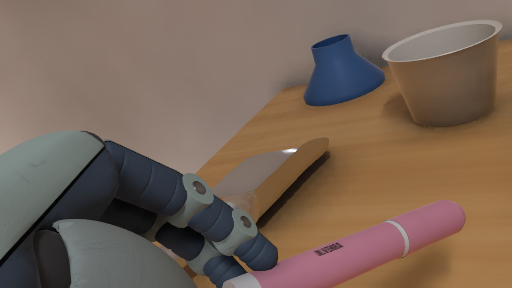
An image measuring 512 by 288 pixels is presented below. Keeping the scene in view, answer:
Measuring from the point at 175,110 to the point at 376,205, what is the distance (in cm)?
60.4

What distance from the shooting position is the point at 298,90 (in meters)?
0.681

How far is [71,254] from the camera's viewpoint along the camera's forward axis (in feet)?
0.242

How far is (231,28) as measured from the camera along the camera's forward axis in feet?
2.355

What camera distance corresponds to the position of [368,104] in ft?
1.691

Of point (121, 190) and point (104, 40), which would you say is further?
point (104, 40)

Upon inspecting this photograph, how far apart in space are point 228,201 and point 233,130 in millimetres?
479

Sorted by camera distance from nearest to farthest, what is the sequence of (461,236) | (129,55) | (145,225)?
(145,225)
(461,236)
(129,55)

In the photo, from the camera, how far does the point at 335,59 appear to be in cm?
56.3

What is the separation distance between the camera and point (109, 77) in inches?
35.11

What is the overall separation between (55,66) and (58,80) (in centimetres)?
3.3

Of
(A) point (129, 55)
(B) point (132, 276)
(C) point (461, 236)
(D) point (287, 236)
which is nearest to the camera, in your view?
(B) point (132, 276)

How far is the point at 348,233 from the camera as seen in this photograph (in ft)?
0.985

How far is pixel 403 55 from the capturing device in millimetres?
435

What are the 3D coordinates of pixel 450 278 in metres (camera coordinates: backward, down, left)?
(-0.233, 0.073, -0.105)

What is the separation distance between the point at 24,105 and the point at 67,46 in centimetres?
26.2

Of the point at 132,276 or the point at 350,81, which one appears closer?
the point at 132,276

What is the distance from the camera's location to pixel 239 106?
78.6cm

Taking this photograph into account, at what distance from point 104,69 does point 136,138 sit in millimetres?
161

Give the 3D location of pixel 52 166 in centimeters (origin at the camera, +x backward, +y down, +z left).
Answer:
(-9.1, 0.5, 4.3)

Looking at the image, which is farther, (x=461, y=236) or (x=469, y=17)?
(x=469, y=17)

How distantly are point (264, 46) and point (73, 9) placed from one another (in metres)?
0.412

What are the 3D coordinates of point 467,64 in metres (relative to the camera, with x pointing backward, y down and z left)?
(-0.355, -0.066, -0.175)
